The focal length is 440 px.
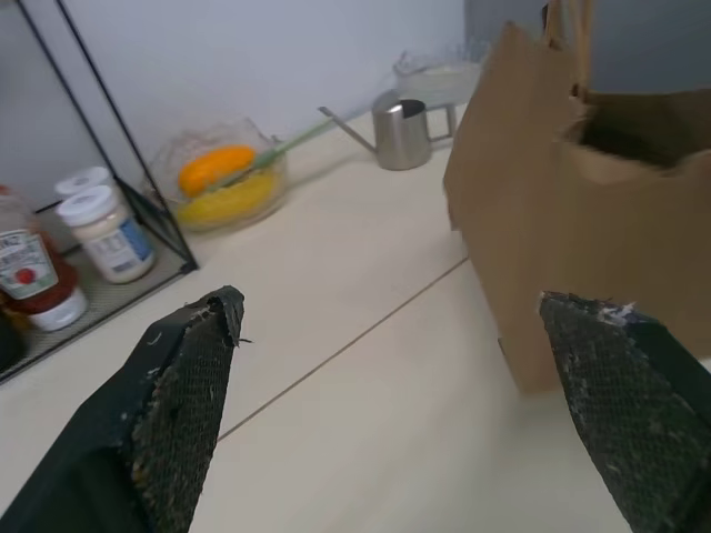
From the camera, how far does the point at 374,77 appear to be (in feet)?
2.529

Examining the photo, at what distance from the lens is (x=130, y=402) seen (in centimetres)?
6.0

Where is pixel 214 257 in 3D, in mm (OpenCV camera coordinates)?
(-163, -12, 501)

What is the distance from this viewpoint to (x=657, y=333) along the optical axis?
2.82 inches

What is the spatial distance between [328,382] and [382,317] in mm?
77

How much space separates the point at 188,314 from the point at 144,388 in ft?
0.067

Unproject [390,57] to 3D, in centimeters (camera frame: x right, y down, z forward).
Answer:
(6.1, -37.7, 77.4)

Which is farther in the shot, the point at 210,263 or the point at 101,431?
the point at 210,263

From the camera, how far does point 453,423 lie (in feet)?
0.946

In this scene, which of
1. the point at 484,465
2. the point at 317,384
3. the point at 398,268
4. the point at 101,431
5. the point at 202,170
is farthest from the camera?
the point at 202,170

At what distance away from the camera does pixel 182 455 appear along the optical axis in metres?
0.069

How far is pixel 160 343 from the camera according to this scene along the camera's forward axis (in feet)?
0.234

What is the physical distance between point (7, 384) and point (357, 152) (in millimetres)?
501

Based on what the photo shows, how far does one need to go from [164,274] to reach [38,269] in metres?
0.118

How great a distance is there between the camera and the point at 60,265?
1.440 ft

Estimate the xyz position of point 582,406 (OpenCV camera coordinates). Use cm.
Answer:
(4.4, 2.7, 8.4)

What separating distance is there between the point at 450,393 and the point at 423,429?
0.033 meters

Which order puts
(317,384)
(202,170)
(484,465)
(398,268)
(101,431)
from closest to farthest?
(101,431)
(484,465)
(317,384)
(398,268)
(202,170)

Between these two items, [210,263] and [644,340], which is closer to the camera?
[644,340]

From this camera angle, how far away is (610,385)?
7.5 cm

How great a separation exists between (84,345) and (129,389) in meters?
0.438

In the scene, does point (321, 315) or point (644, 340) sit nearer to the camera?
point (644, 340)

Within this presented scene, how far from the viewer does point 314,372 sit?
34.4 centimetres
